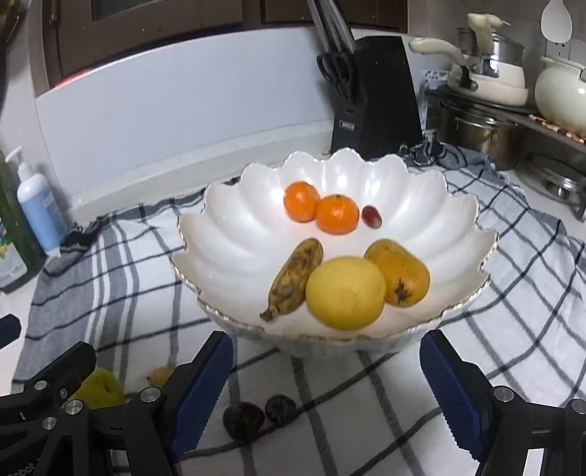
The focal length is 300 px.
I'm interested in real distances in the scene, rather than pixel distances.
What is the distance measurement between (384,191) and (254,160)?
0.26 metres

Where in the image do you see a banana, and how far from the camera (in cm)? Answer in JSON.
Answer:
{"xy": [296, 279], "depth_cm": 23.8}

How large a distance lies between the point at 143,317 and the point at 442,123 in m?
0.60

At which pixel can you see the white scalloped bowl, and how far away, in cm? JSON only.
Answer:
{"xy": [226, 231], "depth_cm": 31.0}

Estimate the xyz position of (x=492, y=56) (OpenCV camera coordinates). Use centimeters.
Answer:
(34.7, -34.0, 37.0)

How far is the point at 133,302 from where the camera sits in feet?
0.91

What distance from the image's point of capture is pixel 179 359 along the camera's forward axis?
21.9cm

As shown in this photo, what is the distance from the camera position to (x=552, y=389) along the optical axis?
14.3cm

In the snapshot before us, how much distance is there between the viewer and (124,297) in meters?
0.28

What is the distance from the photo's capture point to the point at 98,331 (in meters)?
0.25

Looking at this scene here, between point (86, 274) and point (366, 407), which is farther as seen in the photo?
point (86, 274)

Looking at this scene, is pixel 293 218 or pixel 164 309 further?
pixel 293 218

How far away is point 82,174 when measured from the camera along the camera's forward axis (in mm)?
399

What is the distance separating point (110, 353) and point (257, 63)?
0.46m

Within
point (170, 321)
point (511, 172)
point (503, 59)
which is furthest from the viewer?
point (511, 172)

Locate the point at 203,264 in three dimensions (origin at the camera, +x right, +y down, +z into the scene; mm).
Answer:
(-80, 22, 254)

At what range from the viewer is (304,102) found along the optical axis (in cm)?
50.6

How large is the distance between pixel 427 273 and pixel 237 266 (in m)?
0.18

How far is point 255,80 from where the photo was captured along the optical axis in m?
0.45
